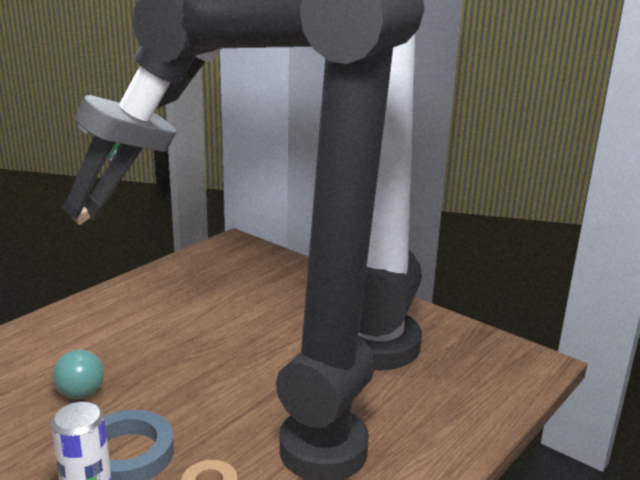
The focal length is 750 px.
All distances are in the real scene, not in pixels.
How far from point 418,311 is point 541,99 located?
263.5 cm

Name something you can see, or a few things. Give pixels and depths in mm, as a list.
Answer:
- ball (78, 374): 986 mm

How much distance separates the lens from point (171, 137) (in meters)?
1.011

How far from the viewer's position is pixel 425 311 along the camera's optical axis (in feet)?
4.150

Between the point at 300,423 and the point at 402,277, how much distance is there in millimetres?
279

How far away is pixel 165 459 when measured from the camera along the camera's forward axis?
2.952 ft

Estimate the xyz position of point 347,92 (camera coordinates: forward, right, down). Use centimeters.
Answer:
(70.5, 2.6, -13.9)

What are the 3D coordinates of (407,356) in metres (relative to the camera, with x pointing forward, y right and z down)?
(1.106, 0.129, 0.172)

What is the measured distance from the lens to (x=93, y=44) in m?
3.928

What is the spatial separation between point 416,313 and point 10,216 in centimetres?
300.1

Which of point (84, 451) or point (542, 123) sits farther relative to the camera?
point (542, 123)

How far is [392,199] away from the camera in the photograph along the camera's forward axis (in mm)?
1021

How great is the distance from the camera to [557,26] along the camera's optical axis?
3.461 metres

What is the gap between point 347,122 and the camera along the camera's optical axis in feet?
2.351

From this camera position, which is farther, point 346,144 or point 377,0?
point 346,144

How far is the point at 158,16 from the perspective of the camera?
898mm

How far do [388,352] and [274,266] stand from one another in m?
0.381

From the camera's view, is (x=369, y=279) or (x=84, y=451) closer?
(x=84, y=451)
